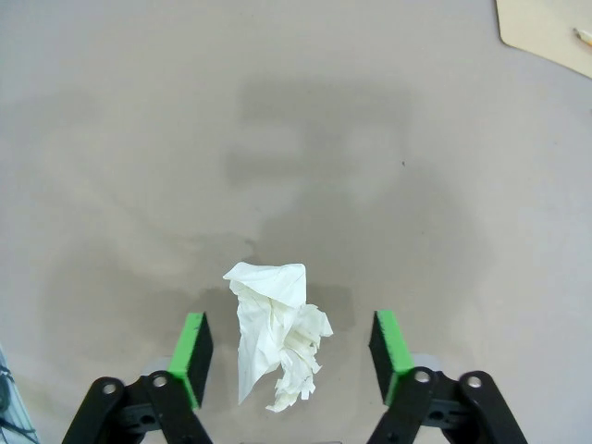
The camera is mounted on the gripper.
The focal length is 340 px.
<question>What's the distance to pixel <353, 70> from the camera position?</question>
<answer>13.9 cm</answer>
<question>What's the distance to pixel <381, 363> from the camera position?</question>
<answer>11.5 cm</answer>
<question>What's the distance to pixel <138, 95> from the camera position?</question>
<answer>14.3 cm</answer>
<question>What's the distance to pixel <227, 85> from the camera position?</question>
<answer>14.2 cm</answer>
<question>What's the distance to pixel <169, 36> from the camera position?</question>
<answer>13.7 cm</answer>
